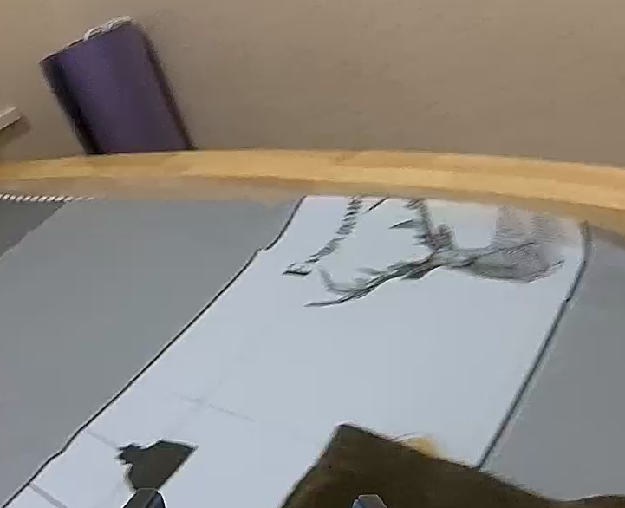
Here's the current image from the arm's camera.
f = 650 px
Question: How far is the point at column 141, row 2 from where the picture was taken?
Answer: 126.4 centimeters

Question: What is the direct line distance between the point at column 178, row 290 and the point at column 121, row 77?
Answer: 75.1 centimeters

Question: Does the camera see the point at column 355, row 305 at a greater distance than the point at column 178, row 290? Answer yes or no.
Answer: no

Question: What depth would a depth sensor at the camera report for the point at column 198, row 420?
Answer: 49.8 centimeters

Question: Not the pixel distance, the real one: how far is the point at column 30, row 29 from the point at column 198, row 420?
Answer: 123.6 centimeters

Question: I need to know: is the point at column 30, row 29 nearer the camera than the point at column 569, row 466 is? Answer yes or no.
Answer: no

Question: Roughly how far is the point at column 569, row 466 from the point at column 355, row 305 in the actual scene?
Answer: 24.7 centimeters

